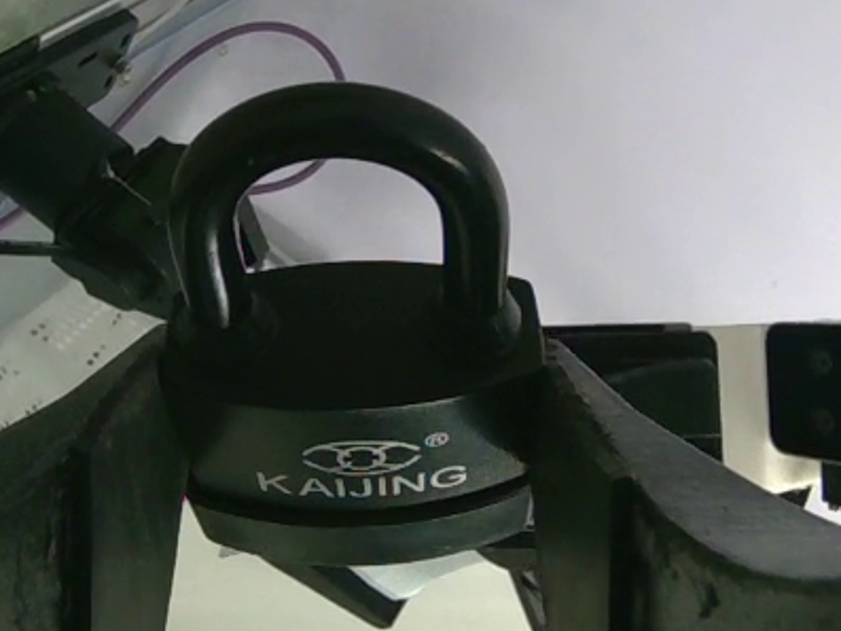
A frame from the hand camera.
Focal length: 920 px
Could a parallel gripper set to 3.8 centimeters close around the black padlock located at (352,371)?
no
I'd like the distance from the camera to the black padlock located at (352,371). (Unit: centimeters) Leave out the unit.
11.8
